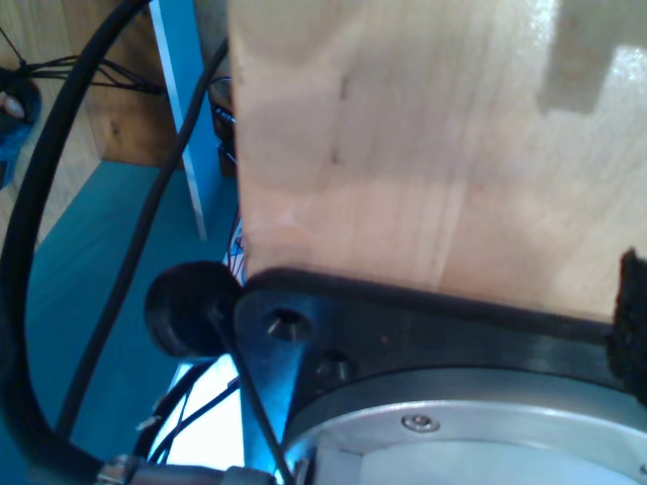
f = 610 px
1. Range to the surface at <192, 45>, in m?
~0.982 m
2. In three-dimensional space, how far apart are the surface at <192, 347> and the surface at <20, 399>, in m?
~0.064 m
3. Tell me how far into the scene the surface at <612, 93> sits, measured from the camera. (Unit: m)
~0.094 m
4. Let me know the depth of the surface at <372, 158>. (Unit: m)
~0.110 m
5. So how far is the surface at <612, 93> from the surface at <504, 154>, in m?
~0.018 m
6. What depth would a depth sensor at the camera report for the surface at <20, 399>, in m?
~0.174 m
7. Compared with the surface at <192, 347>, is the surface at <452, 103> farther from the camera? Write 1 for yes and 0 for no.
0
